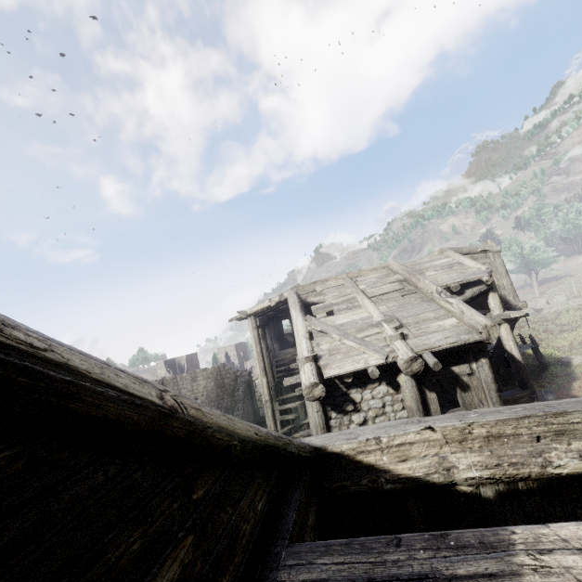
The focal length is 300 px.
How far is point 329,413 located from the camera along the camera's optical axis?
8.07m

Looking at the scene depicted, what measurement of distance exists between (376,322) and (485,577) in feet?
25.0

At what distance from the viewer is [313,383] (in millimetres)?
7379

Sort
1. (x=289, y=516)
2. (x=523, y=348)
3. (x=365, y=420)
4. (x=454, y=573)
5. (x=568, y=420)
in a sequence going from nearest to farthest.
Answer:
(x=454, y=573)
(x=289, y=516)
(x=568, y=420)
(x=365, y=420)
(x=523, y=348)

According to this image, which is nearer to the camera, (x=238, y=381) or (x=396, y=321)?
(x=396, y=321)

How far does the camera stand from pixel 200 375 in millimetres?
32807

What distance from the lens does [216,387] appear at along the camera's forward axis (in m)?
32.6

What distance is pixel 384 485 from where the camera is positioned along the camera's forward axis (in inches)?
159

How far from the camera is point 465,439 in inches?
155

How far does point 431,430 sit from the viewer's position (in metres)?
4.01

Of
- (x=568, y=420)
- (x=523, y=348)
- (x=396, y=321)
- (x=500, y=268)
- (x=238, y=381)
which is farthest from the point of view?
(x=238, y=381)

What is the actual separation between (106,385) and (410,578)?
2228mm

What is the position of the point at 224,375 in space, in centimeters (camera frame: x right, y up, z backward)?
(-732, -931, -3264)

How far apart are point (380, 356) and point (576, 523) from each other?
223 inches

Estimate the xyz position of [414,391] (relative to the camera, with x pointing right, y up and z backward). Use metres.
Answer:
(3.28, -2.66, -7.91)

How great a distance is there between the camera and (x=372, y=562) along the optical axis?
2.13 meters

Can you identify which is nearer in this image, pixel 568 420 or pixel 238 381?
pixel 568 420

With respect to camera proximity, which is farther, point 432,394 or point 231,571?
point 432,394

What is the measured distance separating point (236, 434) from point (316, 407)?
6129mm

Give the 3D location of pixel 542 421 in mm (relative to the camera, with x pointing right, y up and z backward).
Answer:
(3182, -1658, -3788)

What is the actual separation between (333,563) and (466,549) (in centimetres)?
93

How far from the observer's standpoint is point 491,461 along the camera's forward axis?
382 centimetres

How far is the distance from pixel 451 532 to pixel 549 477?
103 inches
